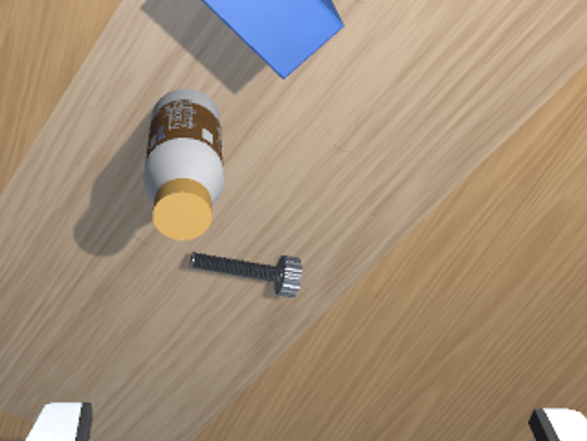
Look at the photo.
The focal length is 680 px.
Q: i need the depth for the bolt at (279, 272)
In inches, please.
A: roughly 19.1 in
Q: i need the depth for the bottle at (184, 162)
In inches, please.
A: roughly 13.7 in
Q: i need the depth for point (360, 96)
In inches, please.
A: roughly 16.9 in
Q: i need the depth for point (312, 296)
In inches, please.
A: roughly 20.7 in
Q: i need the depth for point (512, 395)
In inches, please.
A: roughly 24.3 in
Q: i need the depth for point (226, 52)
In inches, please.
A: roughly 15.7 in
